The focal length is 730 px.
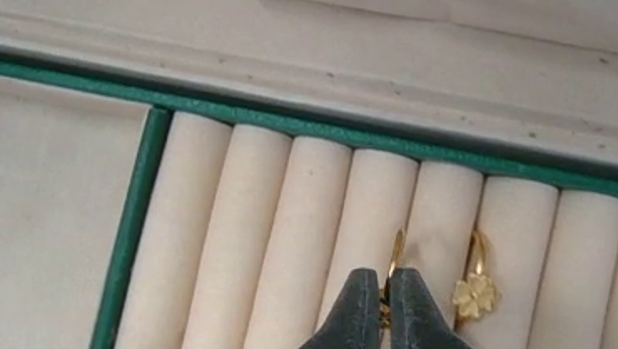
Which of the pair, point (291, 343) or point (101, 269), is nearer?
point (291, 343)

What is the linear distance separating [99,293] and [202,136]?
0.049 metres

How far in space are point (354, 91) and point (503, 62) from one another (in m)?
0.035

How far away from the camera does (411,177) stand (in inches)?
6.63

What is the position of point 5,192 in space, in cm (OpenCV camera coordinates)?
(-7.8, 0.5, 19.9)

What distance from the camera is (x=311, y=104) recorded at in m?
0.167

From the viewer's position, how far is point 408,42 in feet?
0.547

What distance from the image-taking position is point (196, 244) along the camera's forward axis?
0.175 meters

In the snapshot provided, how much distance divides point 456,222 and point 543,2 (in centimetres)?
5.2

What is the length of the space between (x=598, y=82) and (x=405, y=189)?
50 millimetres

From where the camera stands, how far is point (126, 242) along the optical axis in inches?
6.89

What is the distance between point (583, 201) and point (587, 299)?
2.2cm

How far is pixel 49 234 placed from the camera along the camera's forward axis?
195mm

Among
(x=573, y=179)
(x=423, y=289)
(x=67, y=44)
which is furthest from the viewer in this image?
(x=67, y=44)

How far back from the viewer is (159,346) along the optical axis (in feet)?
0.564

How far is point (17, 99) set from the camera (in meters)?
0.202

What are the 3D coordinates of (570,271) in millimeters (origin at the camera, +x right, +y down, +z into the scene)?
(60, 22, 159)

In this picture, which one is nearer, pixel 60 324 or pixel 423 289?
pixel 423 289

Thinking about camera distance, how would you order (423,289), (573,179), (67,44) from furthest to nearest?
(67,44) > (573,179) > (423,289)

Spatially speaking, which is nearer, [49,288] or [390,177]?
[390,177]

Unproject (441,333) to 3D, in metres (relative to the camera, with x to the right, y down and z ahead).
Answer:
(0.019, 0.023, 0.102)

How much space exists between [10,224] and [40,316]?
0.026 metres

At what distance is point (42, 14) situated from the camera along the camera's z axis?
18.2cm
